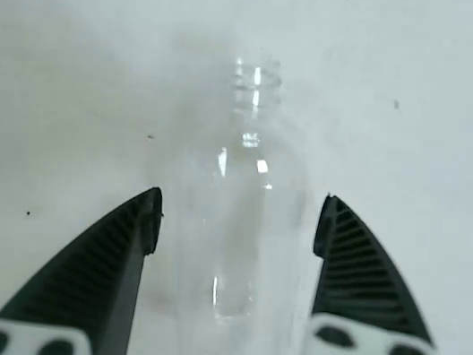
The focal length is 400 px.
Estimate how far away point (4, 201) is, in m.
0.15
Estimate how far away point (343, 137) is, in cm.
15.0
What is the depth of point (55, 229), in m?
0.16
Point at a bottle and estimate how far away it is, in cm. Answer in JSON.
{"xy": [236, 253], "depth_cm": 16.2}
